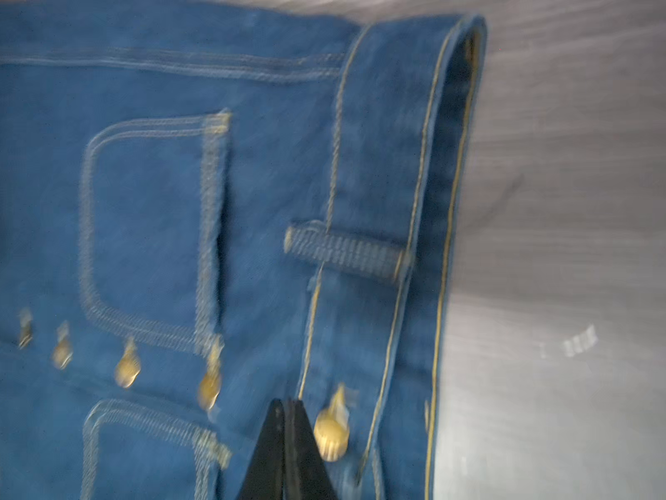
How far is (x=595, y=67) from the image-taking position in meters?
0.121

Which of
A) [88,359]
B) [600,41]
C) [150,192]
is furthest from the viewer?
[88,359]

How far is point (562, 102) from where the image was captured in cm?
12.4

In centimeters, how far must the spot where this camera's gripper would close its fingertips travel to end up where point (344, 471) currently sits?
6.9

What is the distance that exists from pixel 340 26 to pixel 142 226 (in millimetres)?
158

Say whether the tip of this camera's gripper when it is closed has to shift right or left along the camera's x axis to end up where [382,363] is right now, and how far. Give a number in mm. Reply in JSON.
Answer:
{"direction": "right", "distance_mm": 38}

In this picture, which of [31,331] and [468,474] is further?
[31,331]

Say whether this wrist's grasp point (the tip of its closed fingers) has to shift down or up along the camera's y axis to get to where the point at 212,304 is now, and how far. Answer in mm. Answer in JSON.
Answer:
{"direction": "up", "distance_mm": 22}

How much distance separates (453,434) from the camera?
0.140 m

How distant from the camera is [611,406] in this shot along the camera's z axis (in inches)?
4.97

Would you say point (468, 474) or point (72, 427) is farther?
point (72, 427)

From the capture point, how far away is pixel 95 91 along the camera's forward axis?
0.173 metres

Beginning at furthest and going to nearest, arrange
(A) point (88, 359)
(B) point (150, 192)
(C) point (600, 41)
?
1. (A) point (88, 359)
2. (B) point (150, 192)
3. (C) point (600, 41)

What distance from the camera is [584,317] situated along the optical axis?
126 mm

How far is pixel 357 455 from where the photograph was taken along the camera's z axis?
0.447 feet

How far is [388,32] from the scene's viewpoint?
4.85 inches

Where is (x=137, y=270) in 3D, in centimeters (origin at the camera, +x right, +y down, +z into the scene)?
(-13.3, 1.3, 17.3)

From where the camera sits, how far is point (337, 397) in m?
0.136

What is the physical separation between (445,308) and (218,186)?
0.129 metres

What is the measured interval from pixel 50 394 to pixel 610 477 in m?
0.367

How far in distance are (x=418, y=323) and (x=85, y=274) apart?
0.234 meters

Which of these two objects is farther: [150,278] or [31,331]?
[31,331]

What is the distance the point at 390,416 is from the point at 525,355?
0.210 feet

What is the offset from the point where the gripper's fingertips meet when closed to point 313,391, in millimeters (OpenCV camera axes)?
(6, 14, 44)

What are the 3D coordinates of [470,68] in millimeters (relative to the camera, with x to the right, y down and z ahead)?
(55, -70, 127)

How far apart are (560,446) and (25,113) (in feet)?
1.305

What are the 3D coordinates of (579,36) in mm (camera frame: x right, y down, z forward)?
(90, -74, 122)
